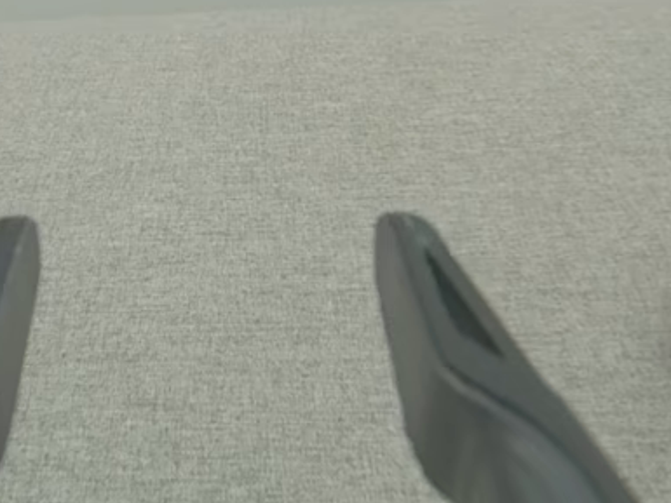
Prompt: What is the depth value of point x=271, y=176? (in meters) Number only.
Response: 0.303

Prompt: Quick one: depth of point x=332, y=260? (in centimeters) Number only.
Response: 27.2

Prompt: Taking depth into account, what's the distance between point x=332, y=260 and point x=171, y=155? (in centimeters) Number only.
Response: 8.2

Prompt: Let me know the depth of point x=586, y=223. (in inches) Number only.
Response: 11.3

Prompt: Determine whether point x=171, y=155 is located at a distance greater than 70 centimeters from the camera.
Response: No.

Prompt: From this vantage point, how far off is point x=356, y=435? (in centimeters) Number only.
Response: 22.5

